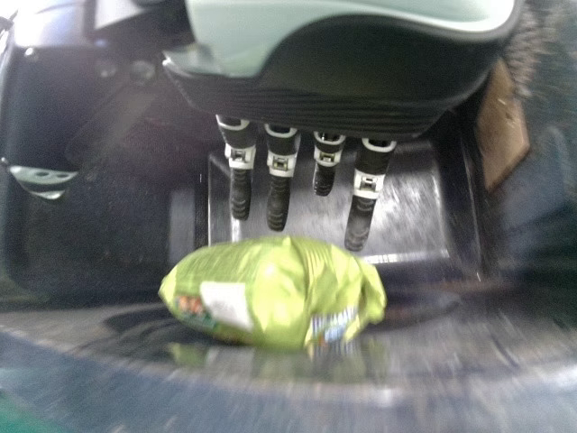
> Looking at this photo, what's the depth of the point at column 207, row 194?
Around 40.2 cm
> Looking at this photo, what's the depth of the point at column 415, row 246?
Around 34.1 cm
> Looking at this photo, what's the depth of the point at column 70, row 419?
Around 9.0 cm
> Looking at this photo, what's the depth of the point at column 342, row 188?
Around 37.6 cm
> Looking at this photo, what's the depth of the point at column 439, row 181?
Around 34.2 cm
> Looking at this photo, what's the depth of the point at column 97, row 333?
Around 13.1 cm
